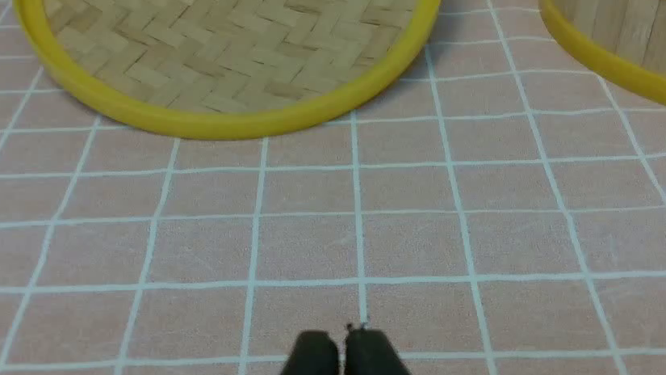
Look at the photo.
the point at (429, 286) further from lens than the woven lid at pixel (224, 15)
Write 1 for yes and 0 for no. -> 0
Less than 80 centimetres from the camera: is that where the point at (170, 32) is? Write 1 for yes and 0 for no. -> 1
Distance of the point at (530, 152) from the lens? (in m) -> about 0.377 metres
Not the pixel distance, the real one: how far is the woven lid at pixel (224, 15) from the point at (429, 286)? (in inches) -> about 9.4 inches
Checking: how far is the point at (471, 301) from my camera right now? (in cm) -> about 30.4 centimetres
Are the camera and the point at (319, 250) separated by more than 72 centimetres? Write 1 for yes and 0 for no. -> 0
